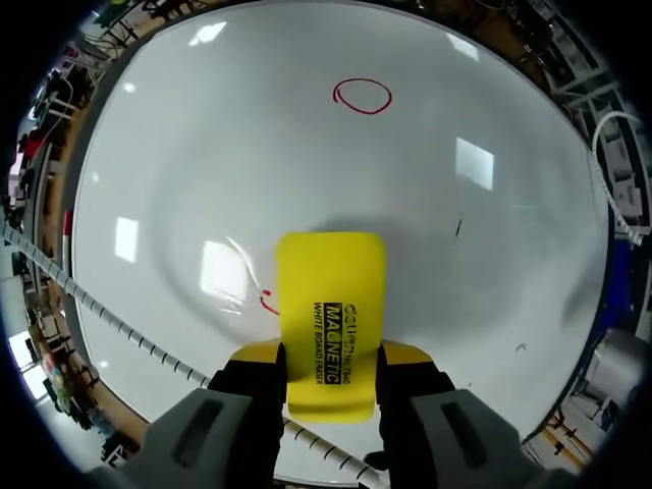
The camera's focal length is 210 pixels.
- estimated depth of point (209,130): 4.9 inches
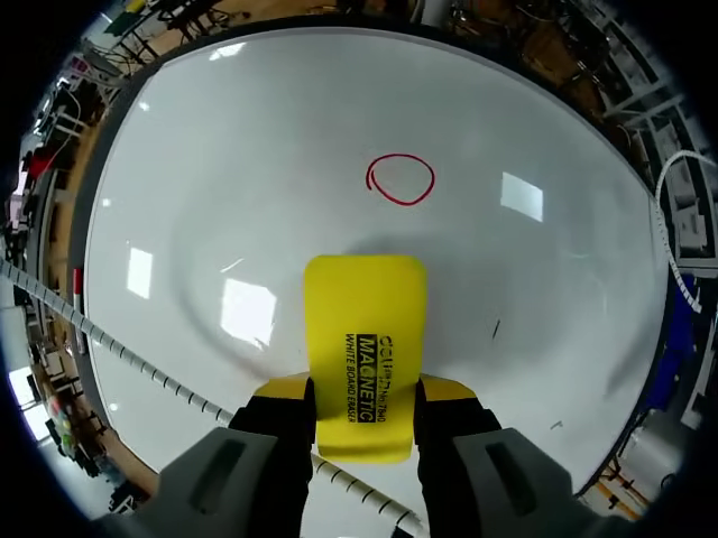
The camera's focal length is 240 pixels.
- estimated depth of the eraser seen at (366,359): 3.5 inches
